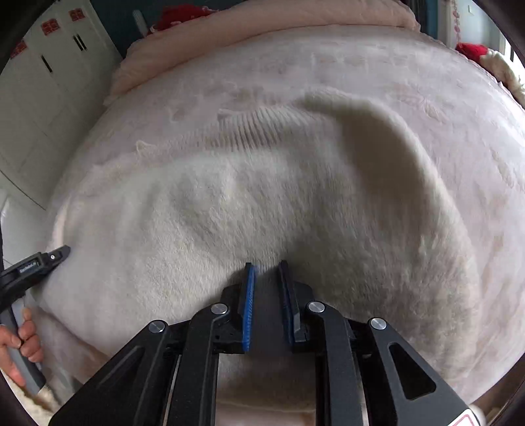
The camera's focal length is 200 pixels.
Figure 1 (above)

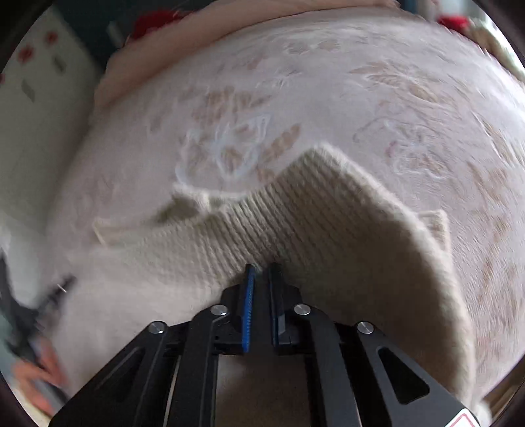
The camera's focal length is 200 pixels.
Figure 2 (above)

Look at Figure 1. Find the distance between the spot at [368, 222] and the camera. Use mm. 103 millimeters.
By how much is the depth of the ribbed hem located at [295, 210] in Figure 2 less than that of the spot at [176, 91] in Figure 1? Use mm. 266 millimeters.
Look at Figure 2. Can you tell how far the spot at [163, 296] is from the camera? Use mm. 128 millimeters.
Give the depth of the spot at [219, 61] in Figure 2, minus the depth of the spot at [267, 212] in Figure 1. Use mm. 205 millimeters.
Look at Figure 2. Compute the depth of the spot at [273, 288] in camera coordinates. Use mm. 90 millimeters.
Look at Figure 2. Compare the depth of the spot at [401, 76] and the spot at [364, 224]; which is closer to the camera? The spot at [364, 224].
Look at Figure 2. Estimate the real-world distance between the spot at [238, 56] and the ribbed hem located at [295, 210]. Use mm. 398 millimeters.
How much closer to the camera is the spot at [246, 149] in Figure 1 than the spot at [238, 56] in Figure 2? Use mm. 161 millimeters.
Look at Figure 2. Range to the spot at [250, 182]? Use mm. 154 millimeters.
